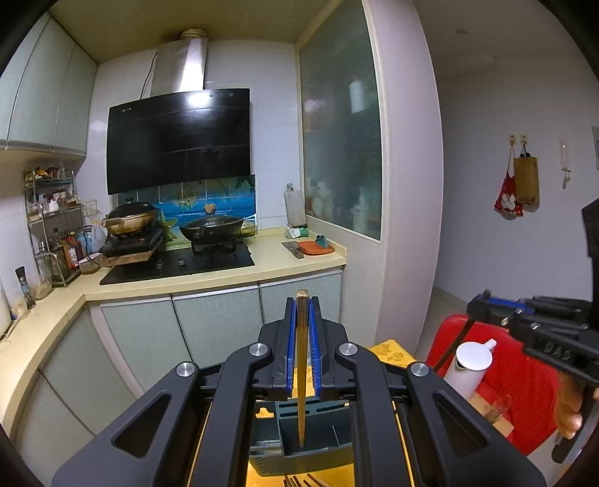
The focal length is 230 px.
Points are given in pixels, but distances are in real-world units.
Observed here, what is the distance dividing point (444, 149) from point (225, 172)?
1904mm

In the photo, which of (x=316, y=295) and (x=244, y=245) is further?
(x=244, y=245)

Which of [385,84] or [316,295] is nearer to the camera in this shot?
[385,84]

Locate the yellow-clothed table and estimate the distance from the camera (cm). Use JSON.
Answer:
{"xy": [389, 348], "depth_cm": 57.6}

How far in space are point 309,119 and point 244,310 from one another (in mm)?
1093

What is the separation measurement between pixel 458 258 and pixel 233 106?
2174 millimetres

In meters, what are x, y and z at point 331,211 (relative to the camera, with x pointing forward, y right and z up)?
(1.142, 0.160, 0.187)

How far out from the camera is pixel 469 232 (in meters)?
1.64

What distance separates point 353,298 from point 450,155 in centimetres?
169.7

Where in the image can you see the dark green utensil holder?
(321, 449)

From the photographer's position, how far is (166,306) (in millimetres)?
797

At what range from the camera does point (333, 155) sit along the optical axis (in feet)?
3.33

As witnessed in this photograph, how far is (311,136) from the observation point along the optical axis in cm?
121.9

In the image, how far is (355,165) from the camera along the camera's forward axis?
858 mm

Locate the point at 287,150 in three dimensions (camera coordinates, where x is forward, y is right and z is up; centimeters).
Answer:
(136.0, -7.5, 61.5)

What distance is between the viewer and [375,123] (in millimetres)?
682

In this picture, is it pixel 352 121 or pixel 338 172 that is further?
pixel 338 172

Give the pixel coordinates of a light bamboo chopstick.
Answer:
[301, 374]

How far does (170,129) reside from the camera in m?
0.97

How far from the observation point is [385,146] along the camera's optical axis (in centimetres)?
66.0
